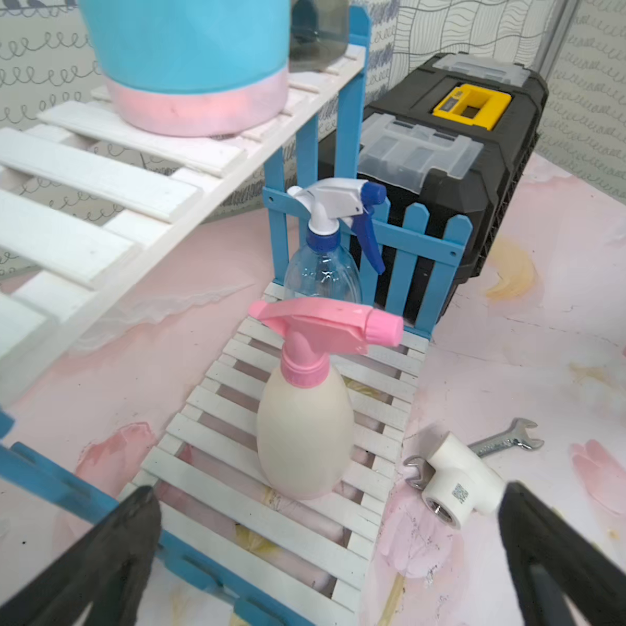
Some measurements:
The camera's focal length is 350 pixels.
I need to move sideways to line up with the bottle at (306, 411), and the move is 1.5 centimetres to the left.
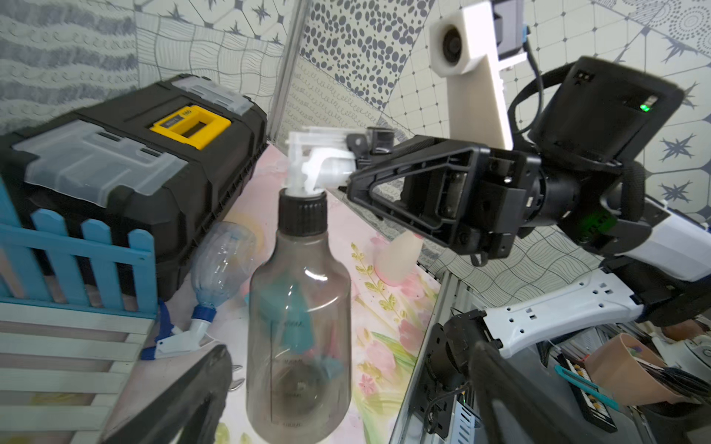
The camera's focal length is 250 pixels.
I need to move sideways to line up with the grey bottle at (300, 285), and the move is 3.0 centimetres to the left.
